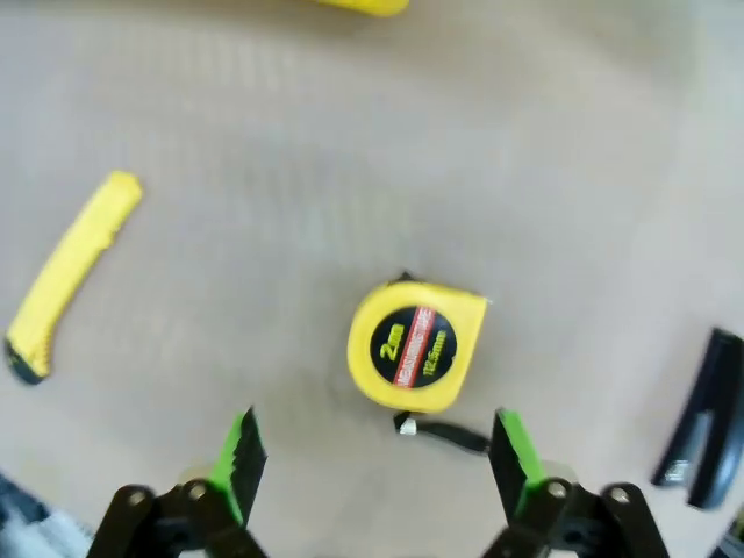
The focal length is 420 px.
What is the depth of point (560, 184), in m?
0.198
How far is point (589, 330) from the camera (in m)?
0.212
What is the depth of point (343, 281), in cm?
20.2
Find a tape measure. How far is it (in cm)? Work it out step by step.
Pixel: (415, 347)
Endpoints: (392, 407), (428, 284)
Span in the image = sqrt((428 - 392)^2 + (407 - 284)^2) = 128 px
Actual span: about 5.9 cm
Distance = focal length * actual span / span in the image = 420 * 5.9 / 128 = 19.4 cm
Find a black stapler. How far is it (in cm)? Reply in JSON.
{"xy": [703, 422], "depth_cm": 21.0}
